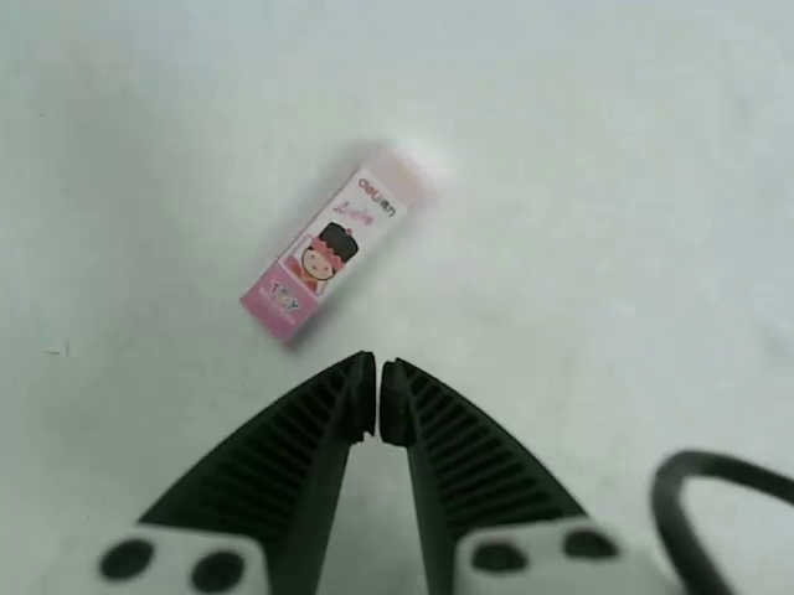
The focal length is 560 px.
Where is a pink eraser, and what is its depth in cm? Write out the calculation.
Location: (374, 201)
Endpoints: (258, 320), (415, 161)
Span in the image = √((415 - 258)² + (320 - 161)²) = 223 px
True span ≈ 6.6 cm
Distance = focal length · true span / span in the image = 560 · 6.6 / 223 = 16.6 cm
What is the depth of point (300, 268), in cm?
16.3
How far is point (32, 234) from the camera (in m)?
0.175
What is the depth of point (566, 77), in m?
0.137
